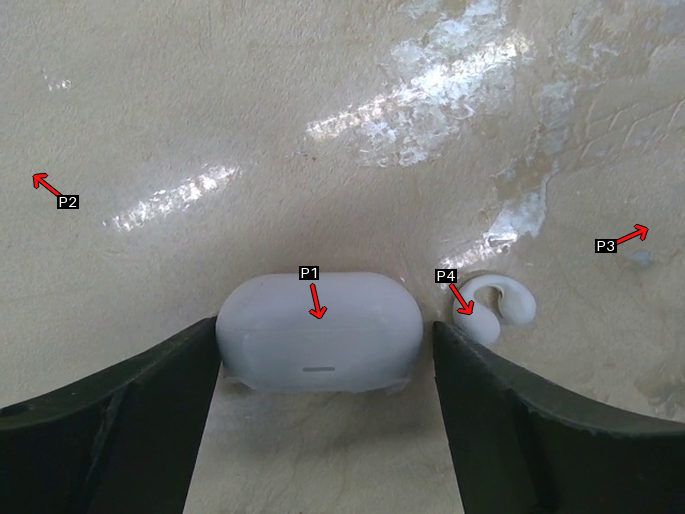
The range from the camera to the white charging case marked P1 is 12.6 centimetres.
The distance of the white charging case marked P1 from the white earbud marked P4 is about 5.2 centimetres.
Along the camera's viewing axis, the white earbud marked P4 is 14.1 centimetres out.
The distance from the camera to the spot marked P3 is 14.7 centimetres.
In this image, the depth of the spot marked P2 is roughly 14.1 centimetres.
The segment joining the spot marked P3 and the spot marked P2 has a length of 21.4 centimetres.
